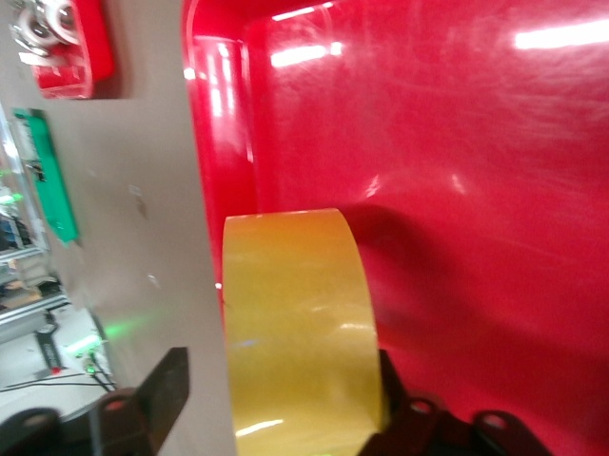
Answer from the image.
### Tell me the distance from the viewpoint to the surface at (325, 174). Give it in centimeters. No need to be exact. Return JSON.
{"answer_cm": 20}

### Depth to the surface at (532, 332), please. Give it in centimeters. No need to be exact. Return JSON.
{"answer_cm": 14}

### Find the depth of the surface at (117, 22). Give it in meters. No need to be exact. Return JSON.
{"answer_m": 0.35}

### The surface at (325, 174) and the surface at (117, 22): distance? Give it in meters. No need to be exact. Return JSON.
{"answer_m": 0.30}

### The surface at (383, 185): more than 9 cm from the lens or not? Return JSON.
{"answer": true}

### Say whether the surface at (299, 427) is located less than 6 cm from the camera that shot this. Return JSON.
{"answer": false}

